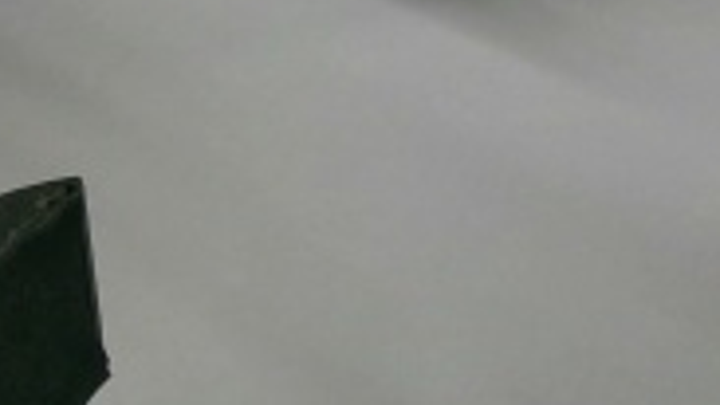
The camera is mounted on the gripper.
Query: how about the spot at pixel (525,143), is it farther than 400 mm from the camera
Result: No
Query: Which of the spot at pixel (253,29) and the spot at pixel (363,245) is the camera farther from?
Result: The spot at pixel (253,29)
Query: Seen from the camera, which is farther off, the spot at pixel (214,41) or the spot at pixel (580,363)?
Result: The spot at pixel (214,41)
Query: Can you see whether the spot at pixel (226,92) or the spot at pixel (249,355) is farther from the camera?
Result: The spot at pixel (226,92)
